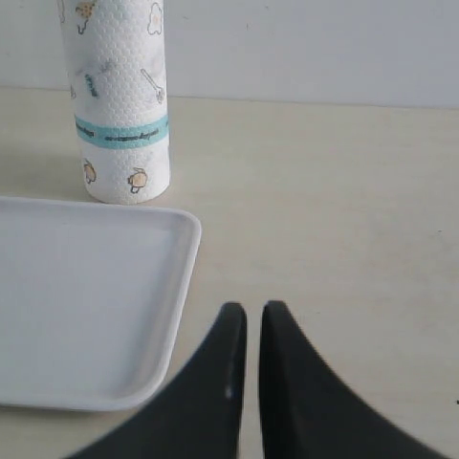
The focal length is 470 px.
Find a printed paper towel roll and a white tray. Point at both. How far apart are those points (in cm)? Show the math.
Printed paper towel roll: at (112, 37), depth ~ 36.3 cm
White tray: at (72, 289), depth ~ 35.5 cm
Gap across the image ~ 19.3 cm
Depth gap = 36.3 - 35.5 = 0.8 cm
Straight-line distance = sqrt(gap across the image**2 + depth gap**2) = sqrt(19.3**2 + 0.8**2) = 19.3 cm
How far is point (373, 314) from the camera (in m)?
0.348
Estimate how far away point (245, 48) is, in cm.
62.3
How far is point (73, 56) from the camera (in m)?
0.379
